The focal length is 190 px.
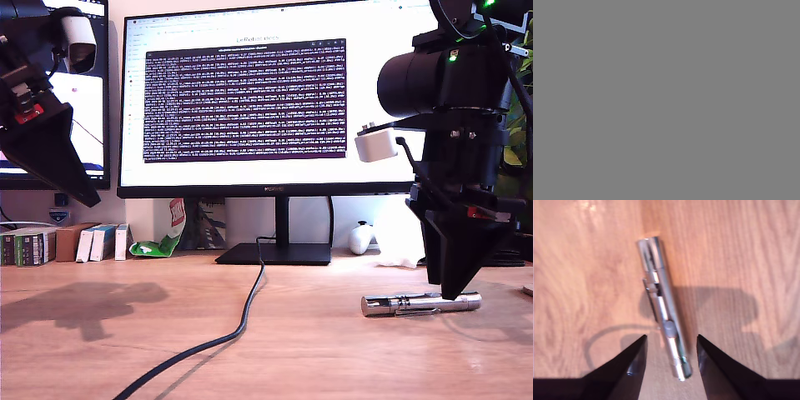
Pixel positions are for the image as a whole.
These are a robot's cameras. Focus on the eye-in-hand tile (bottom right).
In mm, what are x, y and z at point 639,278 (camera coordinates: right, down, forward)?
(-22, -16, 141)

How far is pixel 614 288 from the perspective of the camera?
14.1 cm

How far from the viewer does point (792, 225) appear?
14.5 cm

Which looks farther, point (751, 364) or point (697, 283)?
point (751, 364)

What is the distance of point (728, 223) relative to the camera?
14.0cm

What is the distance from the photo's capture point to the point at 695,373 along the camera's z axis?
16.5cm

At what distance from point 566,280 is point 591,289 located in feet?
0.058

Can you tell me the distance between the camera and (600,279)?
0.454ft

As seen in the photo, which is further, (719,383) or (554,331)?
(554,331)

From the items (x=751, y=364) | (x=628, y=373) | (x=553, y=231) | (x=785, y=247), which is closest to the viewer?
(x=628, y=373)

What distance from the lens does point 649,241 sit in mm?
122

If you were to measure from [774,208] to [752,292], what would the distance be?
0.064 meters

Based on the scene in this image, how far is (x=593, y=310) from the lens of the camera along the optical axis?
143mm

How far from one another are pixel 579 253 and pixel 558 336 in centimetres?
6.5

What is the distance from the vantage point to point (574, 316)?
0.467 ft

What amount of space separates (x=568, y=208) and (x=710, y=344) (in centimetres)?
12.7

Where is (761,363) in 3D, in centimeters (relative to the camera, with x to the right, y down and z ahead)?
(8.2, 5.7, 17.1)

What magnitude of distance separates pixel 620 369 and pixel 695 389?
107 millimetres

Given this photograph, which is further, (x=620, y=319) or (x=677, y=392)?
(x=677, y=392)

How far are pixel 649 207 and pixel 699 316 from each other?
8.9 cm

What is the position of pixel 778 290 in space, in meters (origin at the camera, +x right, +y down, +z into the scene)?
(0.090, -0.008, 0.157)

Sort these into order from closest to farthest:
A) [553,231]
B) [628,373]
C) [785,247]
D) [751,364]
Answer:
[628,373] → [553,231] → [785,247] → [751,364]

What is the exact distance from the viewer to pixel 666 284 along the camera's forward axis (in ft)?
0.428
